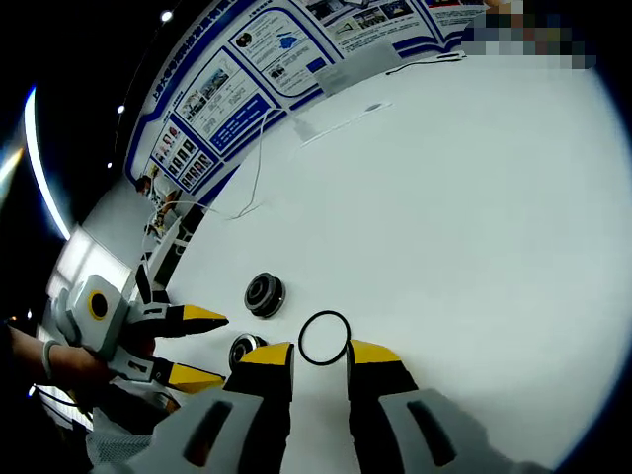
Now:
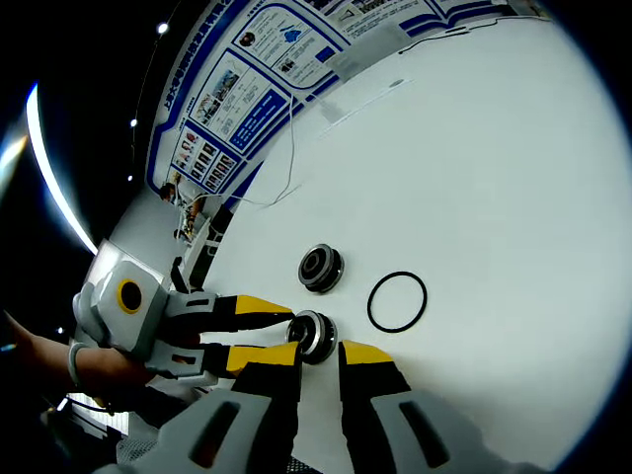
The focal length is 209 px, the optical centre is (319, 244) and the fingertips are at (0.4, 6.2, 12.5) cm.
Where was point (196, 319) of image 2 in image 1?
[151, 324]
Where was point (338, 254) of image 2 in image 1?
[280, 284]
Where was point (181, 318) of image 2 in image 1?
[139, 323]
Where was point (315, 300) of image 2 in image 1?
[257, 324]
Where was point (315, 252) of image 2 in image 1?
[260, 280]
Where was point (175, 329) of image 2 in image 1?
[135, 337]
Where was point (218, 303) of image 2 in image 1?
[169, 311]
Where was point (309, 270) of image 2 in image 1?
[253, 296]
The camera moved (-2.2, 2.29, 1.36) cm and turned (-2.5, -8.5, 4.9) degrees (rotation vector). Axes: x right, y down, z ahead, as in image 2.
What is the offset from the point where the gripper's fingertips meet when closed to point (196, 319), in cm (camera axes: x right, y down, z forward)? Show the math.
Match in image 1: (151, 324)
Lens distortion: too large to triangulate
Estimated depth ~ 15.3 cm
Right of the camera ~ -11.0 cm
Down from the camera ~ 6.7 cm
From the fingertips = (right, down, depth) - fingertips = (-11.0, 6.7, 15.3) - (0.4, 6.2, 12.5) = (-11.4, 0.5, 2.8) cm
Between the fingers? no
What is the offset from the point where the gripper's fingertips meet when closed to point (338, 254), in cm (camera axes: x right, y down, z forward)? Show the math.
Match in image 1: (280, 284)
Lens distortion: small
Without the rotation = (280, 284) rotated by (2.5, 8.5, -4.9) degrees = (315, 276)
Shift in x = 315 - 338 = -23 px
Pixels from centre = 315 - 319 = -4 px
Depth = (focal length * move right - pixels from centre * move ahead) / shift = (209 * (-2.2) - (-4) * 1.36) / (-23) = (-459.8 - (-5.44)) / (-23) = -454.36 / (-23) = 19.8 cm
Right of the camera = (x - centre x) * depth / focal length = (338 - 319) * 19.8 / 209 = 1.8 cm
Down from the camera = (y - centre y) * depth / focal length = (254 - 244) * 19.8 / 209 = 0.9 cm
From the fingertips = (right, down, depth) - fingertips = (1.8, 0.9, 19.8) - (0.4, 6.2, 12.5) = (1.4, -5.3, 7.3) cm
Between the fingers? no
